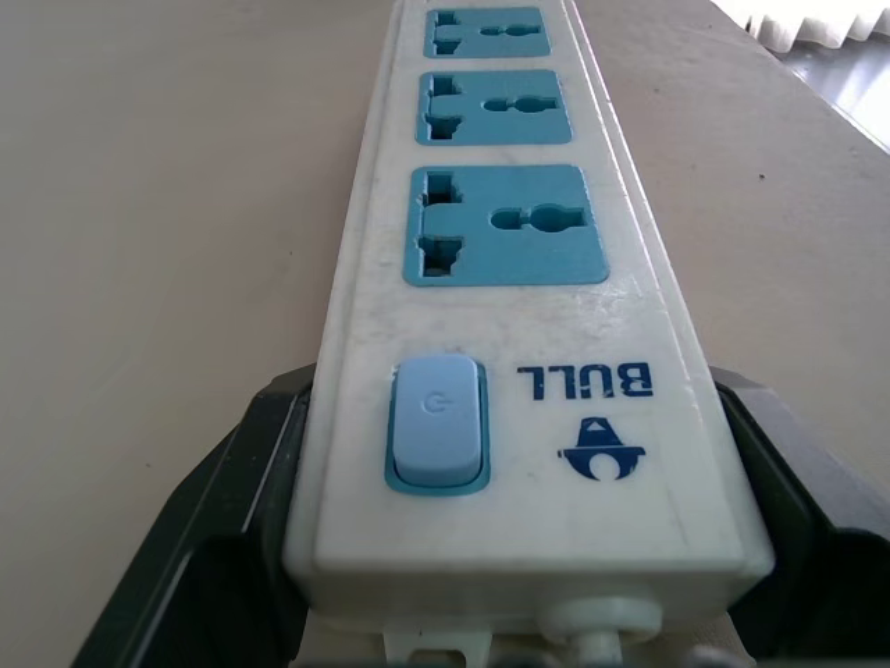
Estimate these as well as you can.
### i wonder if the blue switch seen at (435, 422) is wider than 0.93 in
no

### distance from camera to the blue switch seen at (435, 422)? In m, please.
0.067 m

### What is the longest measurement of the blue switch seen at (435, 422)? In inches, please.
0.7 in

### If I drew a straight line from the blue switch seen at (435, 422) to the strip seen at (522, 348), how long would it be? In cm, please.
1.7 cm

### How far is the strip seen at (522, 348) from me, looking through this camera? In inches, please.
3.0 in

